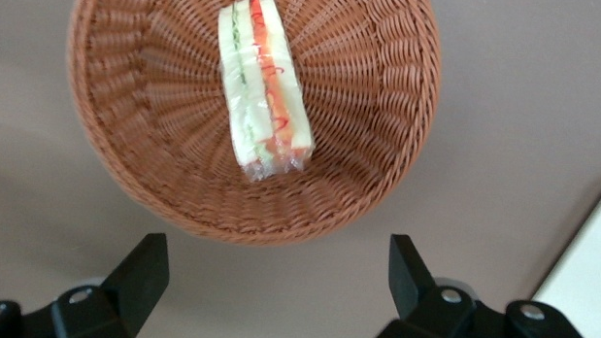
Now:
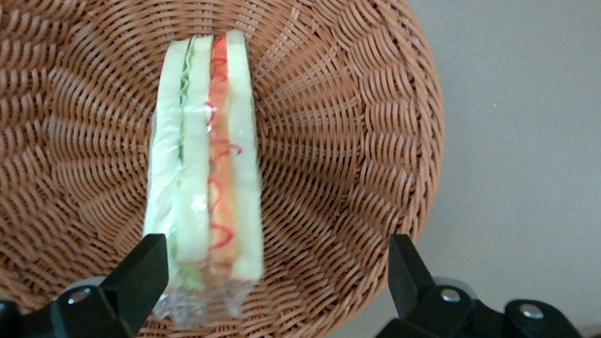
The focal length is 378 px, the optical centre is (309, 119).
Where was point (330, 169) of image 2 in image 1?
[358, 81]
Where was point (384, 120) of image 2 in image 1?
[392, 33]
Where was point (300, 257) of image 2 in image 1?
[349, 156]
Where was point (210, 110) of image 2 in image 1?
[257, 47]
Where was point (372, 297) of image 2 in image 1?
[407, 168]
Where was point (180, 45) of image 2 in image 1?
[226, 10]
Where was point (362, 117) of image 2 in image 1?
[375, 34]
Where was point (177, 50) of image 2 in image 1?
[225, 14]
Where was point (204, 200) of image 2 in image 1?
[265, 102]
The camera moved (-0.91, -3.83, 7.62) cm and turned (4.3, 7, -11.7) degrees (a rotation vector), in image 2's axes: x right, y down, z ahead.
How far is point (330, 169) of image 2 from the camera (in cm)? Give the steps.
Same point in image 1: (358, 81)
Lens distortion: small
Without the rotation = (358, 81) rotated by (-4.3, -7, 11.7) degrees = (315, 115)
Parallax in y = 115 − 169 = -54 px
Pixels from centre = 115 − 119 = -4 px
Depth = (focal length × move down − pixels from centre × move ahead) ÷ parallax = (378 × (-3.83) − (-4) × 7.62) ÷ (-54) = (-1447.74 − (-30.48)) ÷ (-54) = -1417.26 ÷ (-54) = 26.2 cm
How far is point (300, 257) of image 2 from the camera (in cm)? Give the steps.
Same point in image 1: (349, 156)
Lens distortion: small
Without the rotation = (349, 156) rotated by (-4.3, -7, 11.7) degrees = (292, 187)
Parallax in y = 187 − 257 = -70 px
Pixels from centre = 187 − 119 = 68 px
Depth = (focal length × move down − pixels from centre × move ahead) ÷ parallax = (378 × (-3.83) − 68 × 7.62) ÷ (-70) = (-1447.74 − 518.16) ÷ (-70) = -1965.9 ÷ (-70) = 28.1 cm
